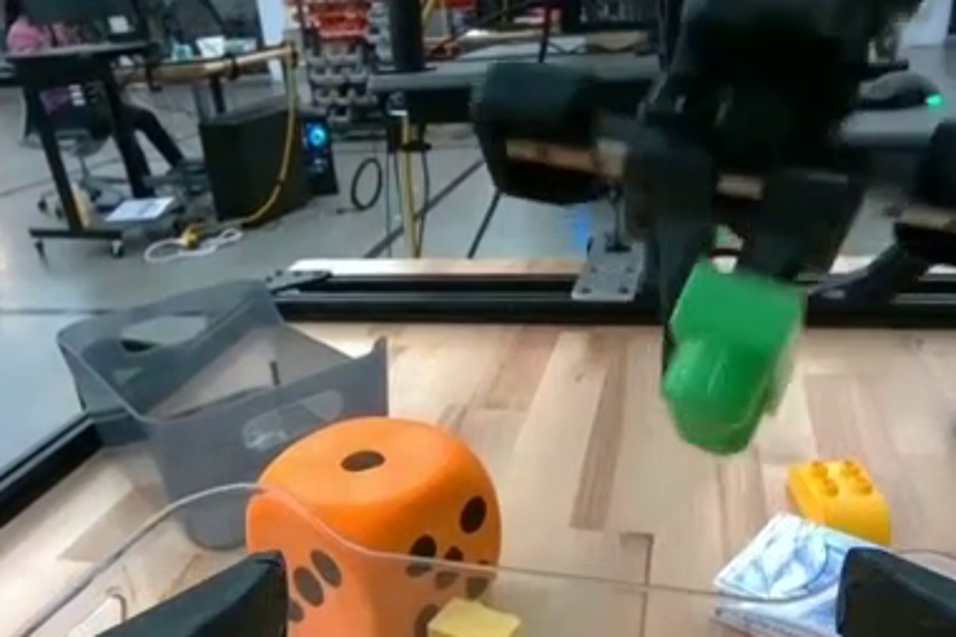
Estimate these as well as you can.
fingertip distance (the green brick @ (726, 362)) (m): 0.138
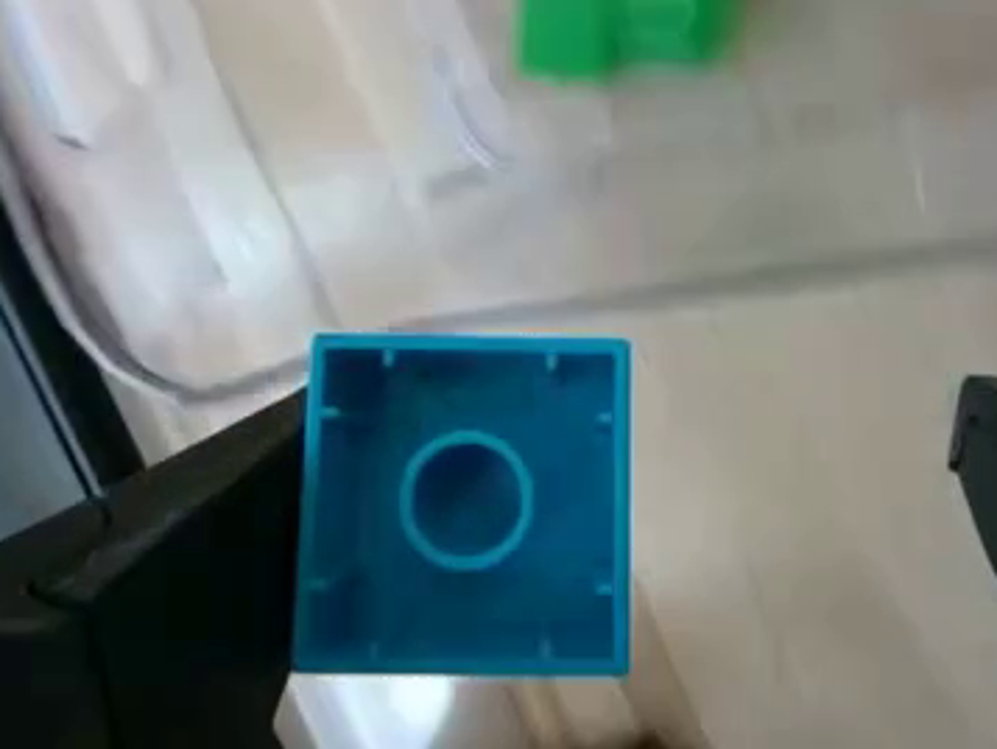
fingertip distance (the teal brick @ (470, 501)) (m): 0.032
